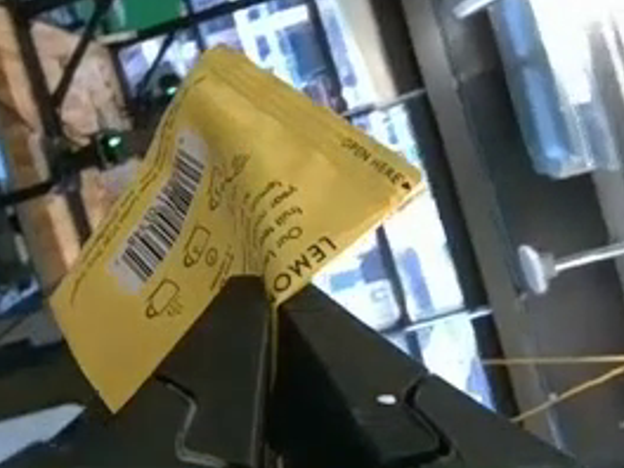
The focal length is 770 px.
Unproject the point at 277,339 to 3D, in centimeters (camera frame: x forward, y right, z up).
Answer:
(9.5, -0.5, -1.3)

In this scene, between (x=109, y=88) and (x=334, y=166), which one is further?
(x=109, y=88)

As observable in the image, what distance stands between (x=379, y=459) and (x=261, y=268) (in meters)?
0.047

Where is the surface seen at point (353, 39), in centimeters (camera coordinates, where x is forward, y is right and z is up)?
(423.3, 21.2, 106.7)

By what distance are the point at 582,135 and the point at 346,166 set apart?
4.245 metres

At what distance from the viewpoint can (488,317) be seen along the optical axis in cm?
451.6

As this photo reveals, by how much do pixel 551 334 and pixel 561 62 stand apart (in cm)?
150.6

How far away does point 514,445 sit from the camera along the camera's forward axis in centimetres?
6.6

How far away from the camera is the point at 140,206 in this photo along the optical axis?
0.429ft

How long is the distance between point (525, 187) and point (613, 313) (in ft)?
2.801

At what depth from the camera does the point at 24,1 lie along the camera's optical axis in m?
1.631

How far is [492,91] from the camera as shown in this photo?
14.245ft

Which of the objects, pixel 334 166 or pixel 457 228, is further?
pixel 457 228

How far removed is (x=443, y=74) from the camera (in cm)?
429.7

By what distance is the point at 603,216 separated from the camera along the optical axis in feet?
14.805

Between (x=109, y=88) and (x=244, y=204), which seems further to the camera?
(x=109, y=88)

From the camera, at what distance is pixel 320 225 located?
108 mm
